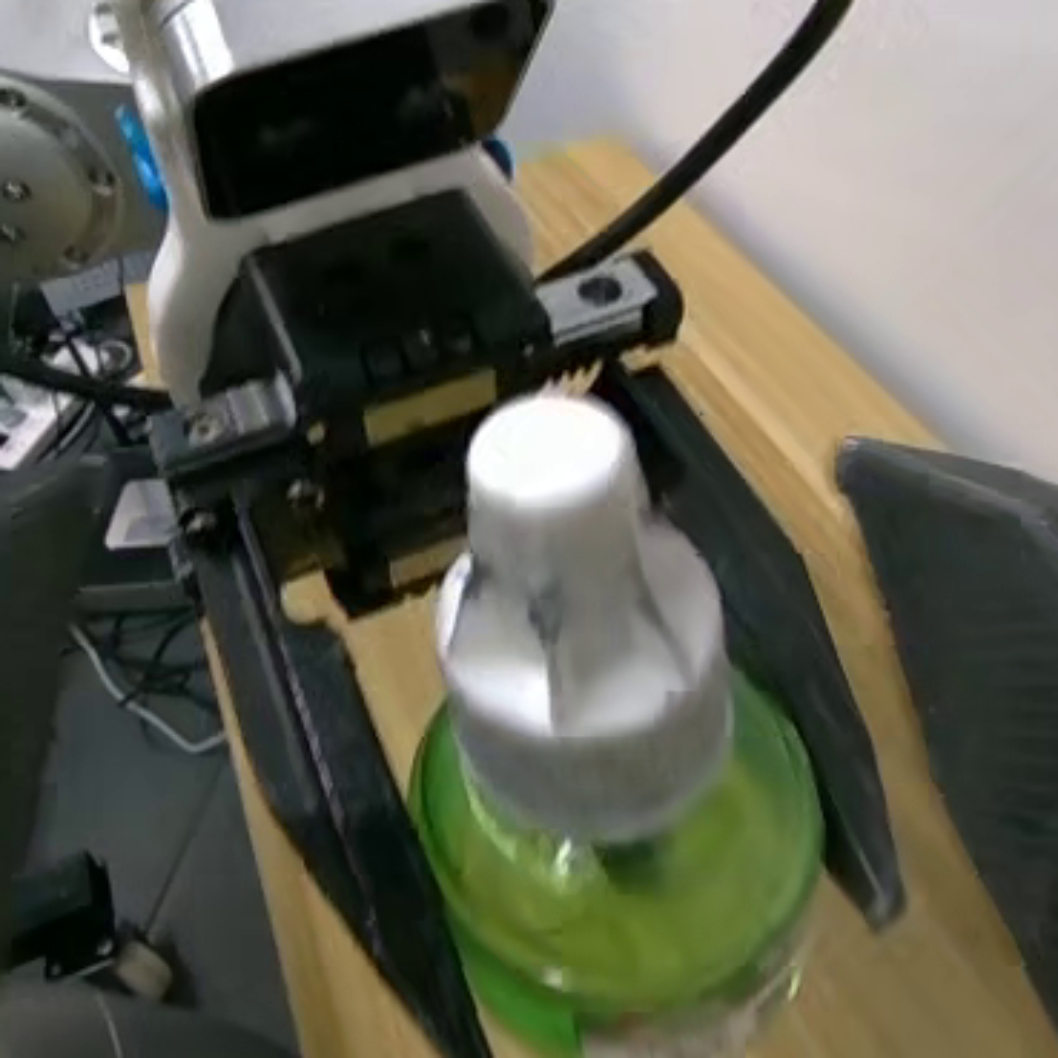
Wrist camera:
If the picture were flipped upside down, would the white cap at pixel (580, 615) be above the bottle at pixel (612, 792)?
no

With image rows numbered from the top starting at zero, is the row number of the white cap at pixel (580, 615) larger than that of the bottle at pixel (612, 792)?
no

